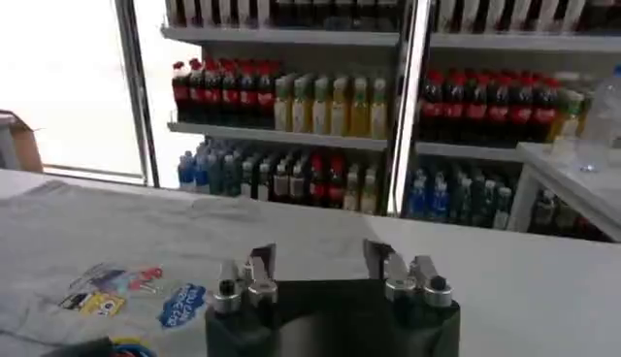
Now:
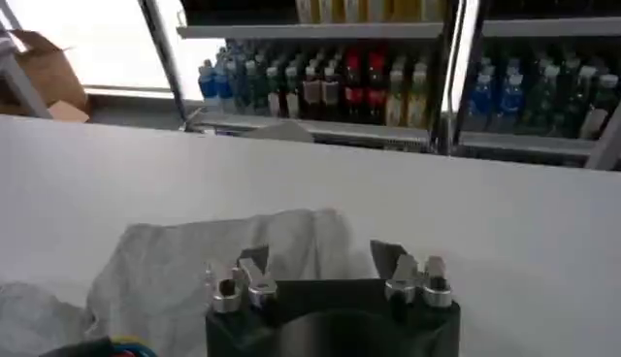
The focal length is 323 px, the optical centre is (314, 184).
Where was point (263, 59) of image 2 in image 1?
[239, 155]
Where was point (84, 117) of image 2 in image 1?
hidden
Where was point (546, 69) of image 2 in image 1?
[462, 180]
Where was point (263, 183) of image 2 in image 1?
[274, 229]
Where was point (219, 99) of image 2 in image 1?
[195, 185]
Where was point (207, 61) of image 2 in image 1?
[187, 152]
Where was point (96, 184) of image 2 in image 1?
[142, 225]
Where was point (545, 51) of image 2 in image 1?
[460, 168]
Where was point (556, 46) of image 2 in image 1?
[466, 165]
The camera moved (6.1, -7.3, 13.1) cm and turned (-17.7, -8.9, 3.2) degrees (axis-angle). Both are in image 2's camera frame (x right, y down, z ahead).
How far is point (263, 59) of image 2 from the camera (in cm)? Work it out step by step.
Same point in image 1: (239, 155)
Lens distortion: small
Corrected for the turn = (239, 155) rotated by (17.7, 8.9, -3.2) degrees = (283, 53)
Parallax in x = 283 - 263 = 20 px
Pixels from centre = 283 - 314 = -31 px
Depth = (focal length * move right - pixels from centre * move ahead) / parallax = (323 * 6.1 - (-31) * 13.1) / 20 = (1970.3 - (-406.1)) / 20 = 2376.4 / 20 = 118.8 cm
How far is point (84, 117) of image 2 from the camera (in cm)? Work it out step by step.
Same point in image 1: hidden, so can't triangulate
Depth by eye ≈ 200.0 cm
